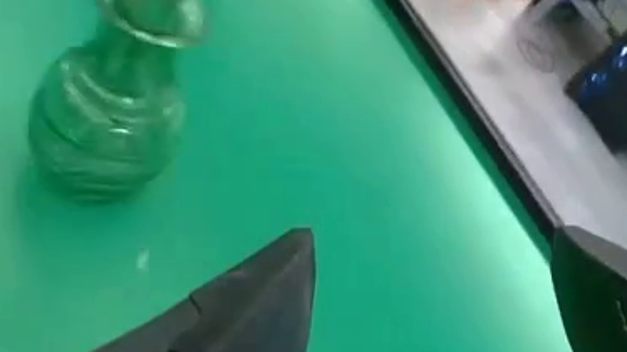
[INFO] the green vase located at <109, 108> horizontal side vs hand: left
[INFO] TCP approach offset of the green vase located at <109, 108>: 15.1 cm
